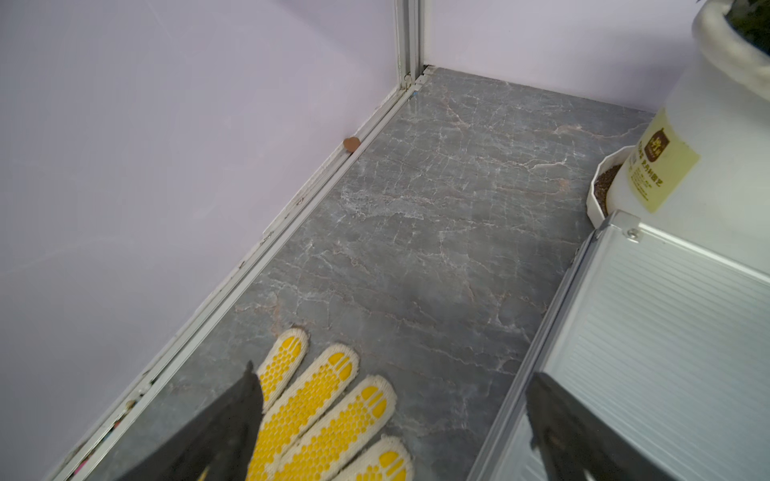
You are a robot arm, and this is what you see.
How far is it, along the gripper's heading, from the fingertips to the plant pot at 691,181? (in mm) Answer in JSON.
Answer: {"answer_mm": 106}
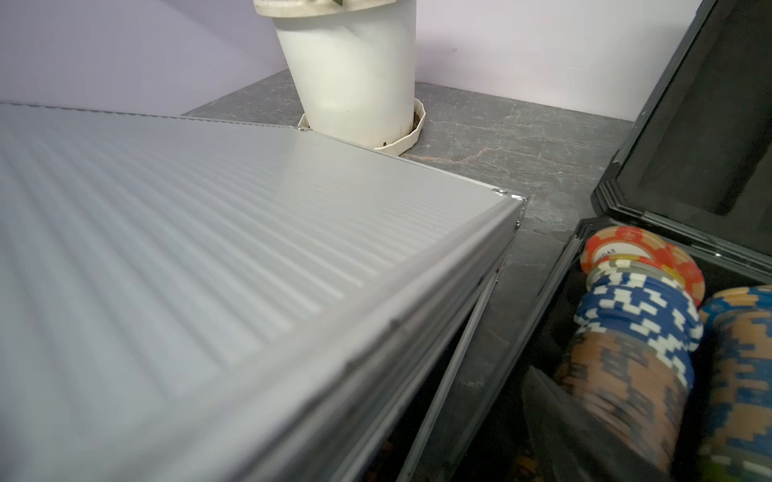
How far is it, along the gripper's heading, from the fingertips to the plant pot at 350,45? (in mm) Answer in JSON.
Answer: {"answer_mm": 202}
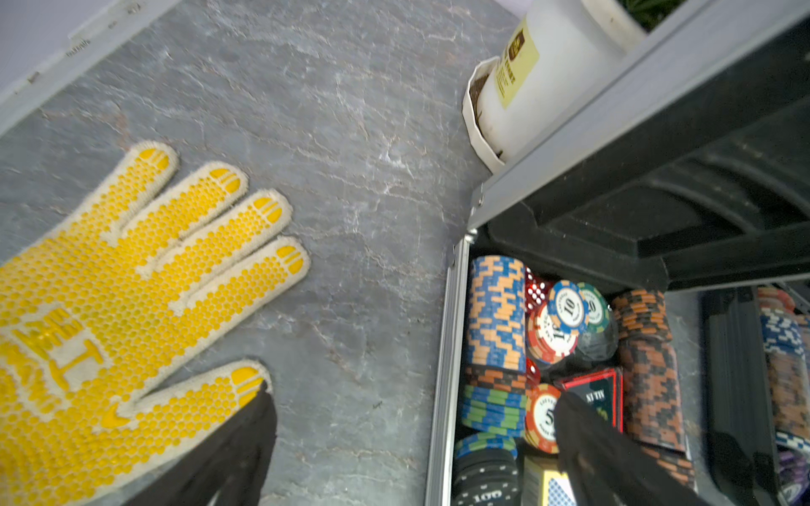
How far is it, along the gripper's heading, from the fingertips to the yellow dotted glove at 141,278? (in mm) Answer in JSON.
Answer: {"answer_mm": 77}
